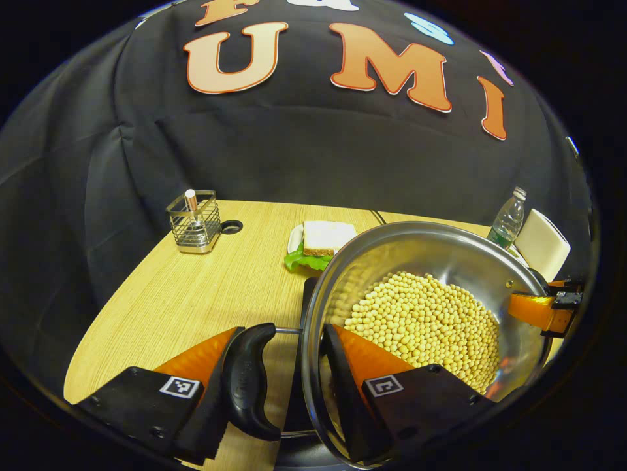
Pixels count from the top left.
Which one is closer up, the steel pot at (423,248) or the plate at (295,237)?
The steel pot.

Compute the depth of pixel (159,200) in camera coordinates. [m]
Approx. 0.490 m.

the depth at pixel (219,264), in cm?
Approx. 30.0 cm.

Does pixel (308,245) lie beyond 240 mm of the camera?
Yes.

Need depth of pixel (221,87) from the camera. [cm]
Approx. 35.3 cm.

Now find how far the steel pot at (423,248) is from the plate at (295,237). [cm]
Approx. 23.3 cm.

